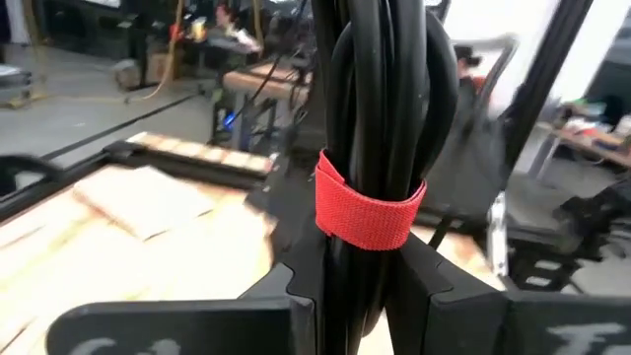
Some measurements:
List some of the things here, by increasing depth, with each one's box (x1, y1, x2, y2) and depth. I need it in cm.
1. wooden workbench: [0, 134, 503, 355]; 38.2 cm
2. flat beige square: [73, 167, 214, 240]; 49.4 cm
3. wooden workbench: [223, 63, 312, 151]; 173.6 cm
4. wooden workbench: [533, 122, 631, 179]; 320.6 cm
5. cardboard box: [147, 50, 183, 83]; 408.3 cm

